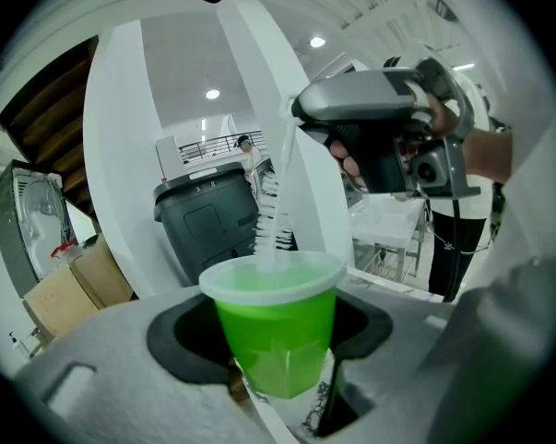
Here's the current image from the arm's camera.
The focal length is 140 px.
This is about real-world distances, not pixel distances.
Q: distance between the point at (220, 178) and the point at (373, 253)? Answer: 58.1 inches
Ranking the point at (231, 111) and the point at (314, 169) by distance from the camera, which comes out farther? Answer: The point at (231, 111)
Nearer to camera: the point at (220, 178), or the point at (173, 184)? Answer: The point at (173, 184)
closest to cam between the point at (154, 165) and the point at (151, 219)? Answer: The point at (151, 219)
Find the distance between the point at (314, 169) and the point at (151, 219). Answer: 40.2 inches
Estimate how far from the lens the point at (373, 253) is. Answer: 48.3 inches
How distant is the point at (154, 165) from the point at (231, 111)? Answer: 175.4 inches
